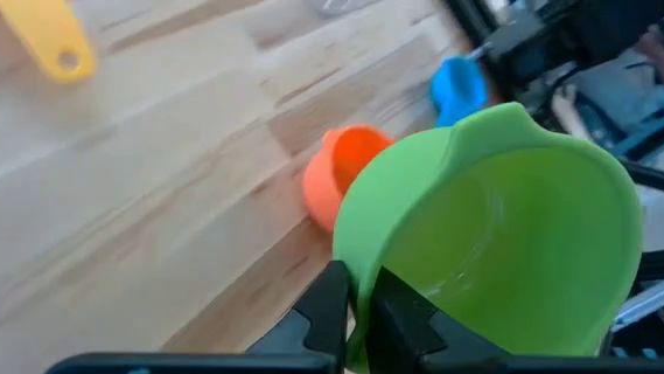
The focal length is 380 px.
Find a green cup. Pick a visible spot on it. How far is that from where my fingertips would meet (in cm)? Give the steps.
Where the fingertips would meet: at (357, 280), depth ≈ 11.0 cm
Green cup: at (491, 209), depth ≈ 14.2 cm
Forward = object depth - fingertip depth = 14.2 - 11.0 = 3.2 cm
Right of the fingertips ≈ 5.4 cm
Down from the fingertips ≈ -2.1 cm
Total distance = √(forward² + right² + down²) = √(3.2² + 5.4² + (-2.1)²) = 6.6 cm
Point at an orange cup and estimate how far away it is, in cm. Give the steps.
Location: (355, 144)
Edge pixels: (309, 211), (367, 125)
Size in pixels = √((367 - 309)² + (211 - 125)²) = 104 px
Actual size ≈ 8.4 cm
Distance = focal length · actual size / size in pixels = 380 · 8.4 / 104 = 30.7 cm
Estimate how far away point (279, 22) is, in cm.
36.0
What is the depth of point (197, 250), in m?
0.265
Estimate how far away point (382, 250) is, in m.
0.088
